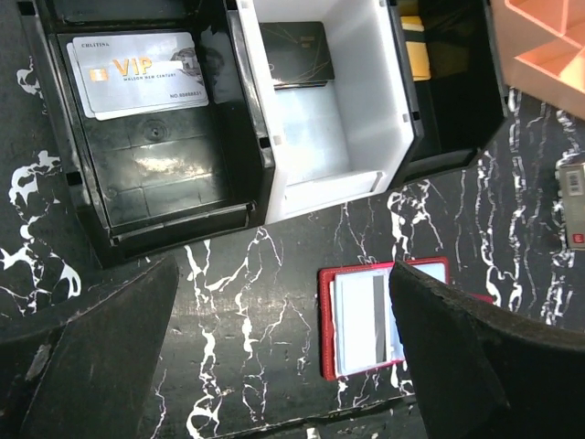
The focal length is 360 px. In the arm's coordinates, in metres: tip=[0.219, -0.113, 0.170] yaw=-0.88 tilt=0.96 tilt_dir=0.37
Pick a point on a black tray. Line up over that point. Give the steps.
Black tray: pixel (252, 137)
Spot straight below the gripper: (205, 248)
Gap right in the image ≈ 0.014 m
Gap up in the image ≈ 0.075 m
Image right, in the arm's axes = (cos(yaw), sin(yaw)) = (cos(-0.88), sin(-0.88)) = (0.637, -0.771)
Image up, in the arm's axes = (-sin(yaw), cos(yaw)) = (0.771, 0.637)
Move = gap right × image right + gap up × image up = 0.014 × (0.637, -0.771) + 0.075 × (0.771, 0.637) = (0.067, 0.037) m
New position = tip + move = (0.219, -0.113) + (0.067, 0.037) = (0.286, -0.076) m
Length of the move = √(0.067² + 0.037²) = 0.077 m
Lined up before the move (within 0.02 m)? 0.077 ≥ 0.02, so no
